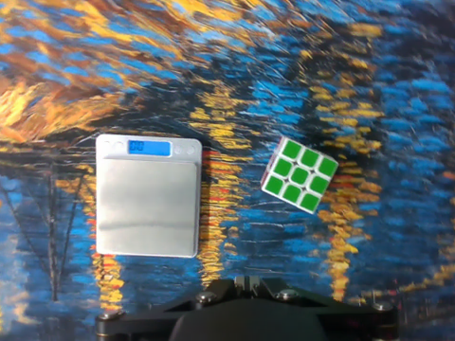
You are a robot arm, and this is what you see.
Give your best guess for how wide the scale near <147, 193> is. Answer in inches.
around 4.2 in

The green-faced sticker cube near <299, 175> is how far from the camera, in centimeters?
around 40.0 cm

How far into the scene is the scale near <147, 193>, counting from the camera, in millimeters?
around 440 mm

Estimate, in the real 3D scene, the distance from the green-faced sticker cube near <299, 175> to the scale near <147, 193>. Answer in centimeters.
around 15.8 cm

